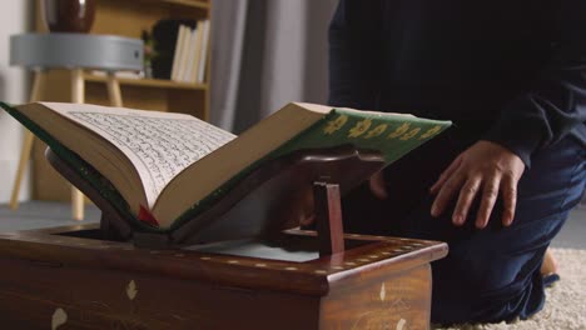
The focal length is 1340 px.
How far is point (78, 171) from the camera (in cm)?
172.9
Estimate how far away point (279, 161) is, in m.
1.651
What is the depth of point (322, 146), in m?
1.668
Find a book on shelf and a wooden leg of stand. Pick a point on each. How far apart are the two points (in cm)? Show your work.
Book on shelf: pixel (203, 53), depth ≈ 448.7 cm
Wooden leg of stand: pixel (78, 99), depth ≈ 362.8 cm
Difference in the image plane ≈ 34.5 cm
Depth difference = 448.7 - 362.8 = 85.9 cm
Total distance = sqrt(difference in the image plane^2 + depth difference^2) = sqrt(34.5^2 + 85.9^2) = 92.6 cm
